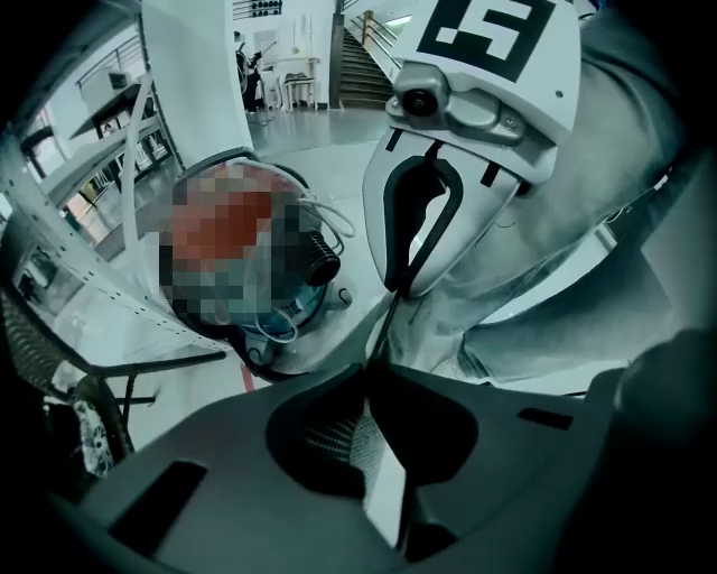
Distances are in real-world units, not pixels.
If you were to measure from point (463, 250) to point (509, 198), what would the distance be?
0.037 meters

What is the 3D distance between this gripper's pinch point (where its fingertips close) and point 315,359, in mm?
418

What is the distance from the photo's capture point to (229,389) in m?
0.388

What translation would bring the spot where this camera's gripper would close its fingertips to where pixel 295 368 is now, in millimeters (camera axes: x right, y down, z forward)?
(-195, 186, 331)

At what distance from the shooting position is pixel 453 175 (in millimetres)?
75

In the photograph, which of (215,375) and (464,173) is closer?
(464,173)

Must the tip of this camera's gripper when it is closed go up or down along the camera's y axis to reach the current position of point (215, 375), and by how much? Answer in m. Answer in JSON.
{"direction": "down", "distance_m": 0.229}

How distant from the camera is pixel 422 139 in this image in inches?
3.09

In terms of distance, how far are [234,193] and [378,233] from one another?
0.195m

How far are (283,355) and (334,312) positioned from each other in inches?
8.21

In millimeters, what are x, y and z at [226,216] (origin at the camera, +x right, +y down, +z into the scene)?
(-163, -83, 167)

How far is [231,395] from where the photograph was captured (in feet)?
1.250

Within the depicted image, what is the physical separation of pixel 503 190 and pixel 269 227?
0.758 feet

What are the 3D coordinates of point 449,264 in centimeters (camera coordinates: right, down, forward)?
(5.3, -1.3, 9.3)

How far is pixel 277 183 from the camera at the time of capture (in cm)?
19.8

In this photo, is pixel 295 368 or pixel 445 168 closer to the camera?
pixel 445 168

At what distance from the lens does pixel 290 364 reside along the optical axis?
0.443 m

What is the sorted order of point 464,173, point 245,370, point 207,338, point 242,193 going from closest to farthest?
point 464,173 → point 242,193 → point 207,338 → point 245,370

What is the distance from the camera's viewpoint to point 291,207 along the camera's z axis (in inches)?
8.21

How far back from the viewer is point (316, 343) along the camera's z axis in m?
0.491

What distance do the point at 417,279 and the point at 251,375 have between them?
55.1cm

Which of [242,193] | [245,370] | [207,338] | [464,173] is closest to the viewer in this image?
[464,173]

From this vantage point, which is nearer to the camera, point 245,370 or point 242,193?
point 242,193

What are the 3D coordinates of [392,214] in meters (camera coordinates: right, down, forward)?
(0.021, -0.047, 0.107)

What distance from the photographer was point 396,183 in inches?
3.82

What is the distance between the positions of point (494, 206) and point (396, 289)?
0.264 feet

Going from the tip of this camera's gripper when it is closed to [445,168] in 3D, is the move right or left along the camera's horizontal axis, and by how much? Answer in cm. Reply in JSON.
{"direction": "right", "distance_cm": 3.9}
